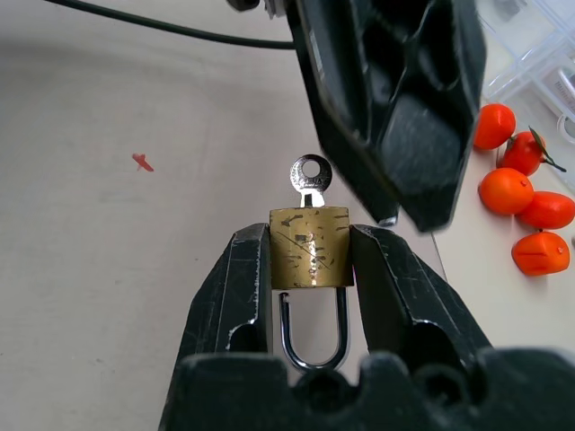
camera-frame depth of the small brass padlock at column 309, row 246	9.9 cm
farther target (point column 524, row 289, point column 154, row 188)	point column 524, row 289
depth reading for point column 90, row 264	18.2 cm
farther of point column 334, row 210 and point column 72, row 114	point column 72, row 114
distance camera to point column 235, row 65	26.6 cm
